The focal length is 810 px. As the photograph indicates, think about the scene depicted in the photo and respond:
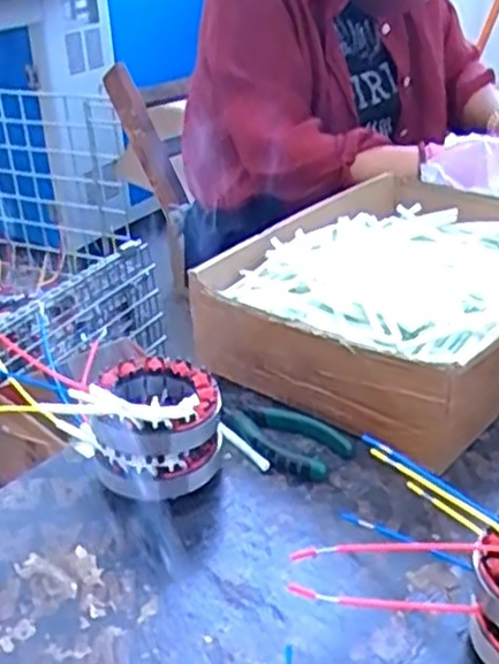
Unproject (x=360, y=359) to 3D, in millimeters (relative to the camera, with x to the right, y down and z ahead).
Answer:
(76, 19, 554)

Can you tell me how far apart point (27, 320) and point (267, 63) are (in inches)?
23.45

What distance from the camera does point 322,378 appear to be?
589 mm

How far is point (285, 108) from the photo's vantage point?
1.020 meters

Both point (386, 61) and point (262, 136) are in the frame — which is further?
point (386, 61)

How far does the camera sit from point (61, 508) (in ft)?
1.807

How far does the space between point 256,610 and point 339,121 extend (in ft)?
2.368

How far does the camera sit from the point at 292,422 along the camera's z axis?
0.604 meters

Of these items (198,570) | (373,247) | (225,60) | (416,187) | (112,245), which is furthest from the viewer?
(112,245)

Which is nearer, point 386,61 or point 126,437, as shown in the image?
point 126,437

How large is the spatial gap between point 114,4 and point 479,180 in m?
1.402

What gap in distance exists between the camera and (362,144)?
0.974m

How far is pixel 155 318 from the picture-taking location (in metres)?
1.504

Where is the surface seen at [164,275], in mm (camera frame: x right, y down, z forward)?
(-155, -103, 1470)

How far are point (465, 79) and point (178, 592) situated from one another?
0.957m

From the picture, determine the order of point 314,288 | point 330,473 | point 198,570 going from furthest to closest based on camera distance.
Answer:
point 314,288
point 330,473
point 198,570

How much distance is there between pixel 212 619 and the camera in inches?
18.08

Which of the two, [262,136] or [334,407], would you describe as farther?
[262,136]

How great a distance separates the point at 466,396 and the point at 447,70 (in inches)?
30.56

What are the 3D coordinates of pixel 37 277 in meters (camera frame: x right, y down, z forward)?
(-0.429, -0.110, 1.636)

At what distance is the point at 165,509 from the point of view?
535 mm

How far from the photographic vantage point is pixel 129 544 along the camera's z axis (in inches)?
20.21

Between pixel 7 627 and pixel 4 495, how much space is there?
0.114 m
